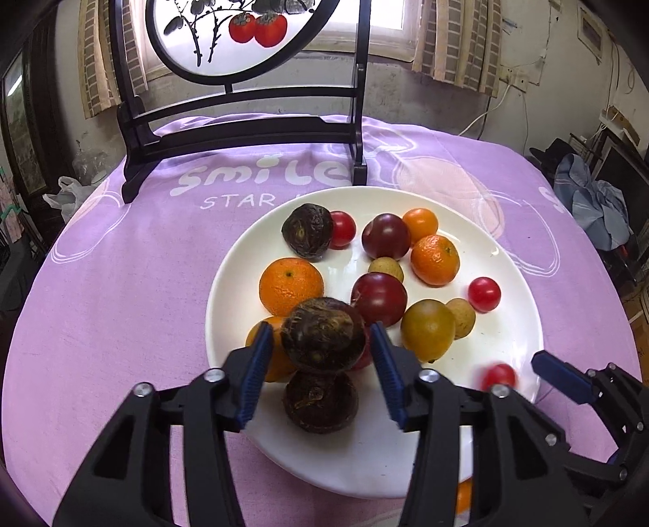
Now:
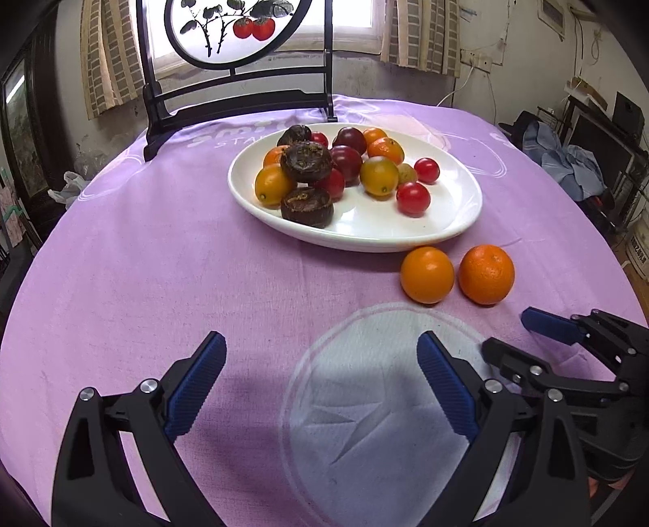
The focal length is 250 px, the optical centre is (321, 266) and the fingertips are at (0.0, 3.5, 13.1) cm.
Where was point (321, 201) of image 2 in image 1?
[343, 401]
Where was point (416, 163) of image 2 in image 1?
[474, 284]
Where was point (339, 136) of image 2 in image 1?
[374, 229]
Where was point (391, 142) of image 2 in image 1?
[446, 246]
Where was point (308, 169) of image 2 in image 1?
[329, 363]
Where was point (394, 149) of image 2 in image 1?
[449, 261]
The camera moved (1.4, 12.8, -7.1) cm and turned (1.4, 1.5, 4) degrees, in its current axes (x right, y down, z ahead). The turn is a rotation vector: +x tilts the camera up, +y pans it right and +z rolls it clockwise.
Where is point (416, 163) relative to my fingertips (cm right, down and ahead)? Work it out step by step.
Same point in image 1: (474, 284)
Lens distortion: too large to triangulate
Depth: about 25.1 cm
Right of the camera: about 10.8 cm
Down from the camera: about -11.7 cm
From the fingertips = (right, down, depth) - fingertips = (10.8, -11.7, 25.1) - (0.0, 3.5, 13.1) = (10.8, -15.2, 12.0) cm
Between the fingers? no
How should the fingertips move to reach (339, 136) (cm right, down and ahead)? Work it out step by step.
Same point in image 1: (374, 229)
Lens distortion: too large to triangulate
Depth: about 26.5 cm
Right of the camera: about 2.1 cm
Down from the camera: about -15.3 cm
From the fingertips = (right, down, depth) - fingertips = (2.1, -15.3, 26.5) - (0.0, 3.5, 13.1) = (2.1, -18.8, 13.4) cm
Between the fingers? no
